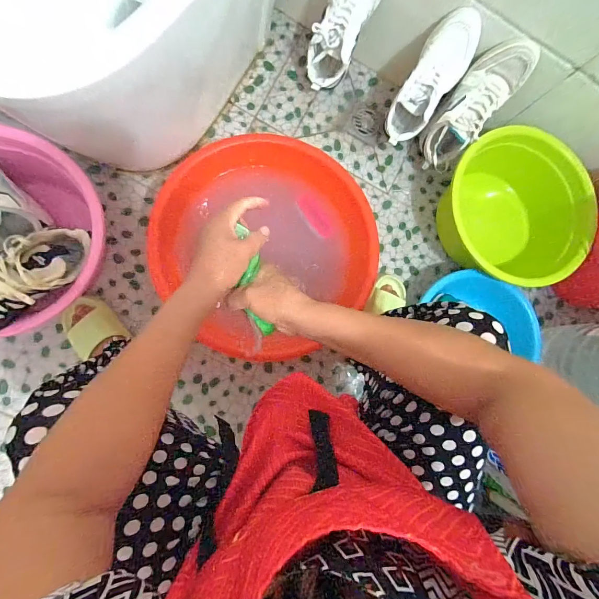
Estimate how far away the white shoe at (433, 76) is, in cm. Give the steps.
Edge pixels: (470, 6), (394, 145)
Real size across the view ≈ 37.5 cm
Size in pixels = √((470 − 394)² + (145 − 6)²) = 158 px
Focal length ≈ 320 px
Distance from the camera = focal length × real size / size in pixels = 320 × 37.5 / 158 = 75.9 cm
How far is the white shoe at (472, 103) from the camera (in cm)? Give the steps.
Edge pixels: (531, 40), (422, 166)
Real size across the view ≈ 39.8 cm
Size in pixels = √((531 − 422)² + (166 − 40)²) = 167 px
Distance from the camera = focal length × real size / size in pixels = 320 × 39.8 / 167 = 76.3 cm
